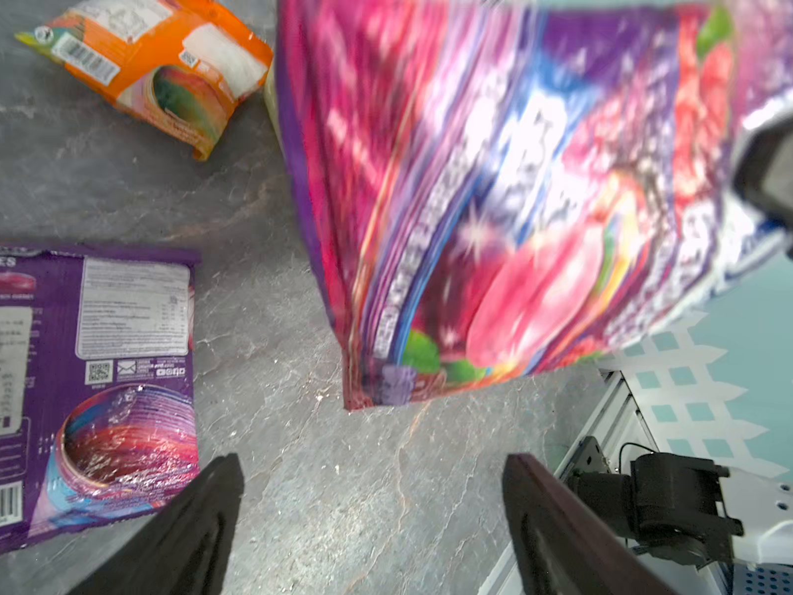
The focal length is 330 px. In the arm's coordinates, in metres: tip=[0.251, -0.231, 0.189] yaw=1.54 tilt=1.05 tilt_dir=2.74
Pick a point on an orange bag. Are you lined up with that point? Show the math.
Orange bag: at (171, 58)
Spot straight below the gripper: (226, 472)
Error right in the image ≈ -0.105 m
Error up in the image ≈ 0.281 m
Image right, in the arm's axes = (cos(yaw), sin(yaw)) = (cos(1.54), sin(1.54)) = (0.031, 1.000)
Image up, in the arm's axes = (-sin(yaw), cos(yaw)) = (-1.000, 0.031)
Move = error right * image right + error up * image up = -0.105 * (0.031, 1.000) + 0.281 * (-1.000, 0.031) = (-0.284, -0.096) m
New position = tip + move = (0.251, -0.231) + (-0.284, -0.096) = (-0.033, -0.327) m
Distance to move = sqrt((-0.284)^2 + (-0.096)^2) = 0.300 m
Lined up (within 0.02 m)? 0.300 >= 0.02, so no
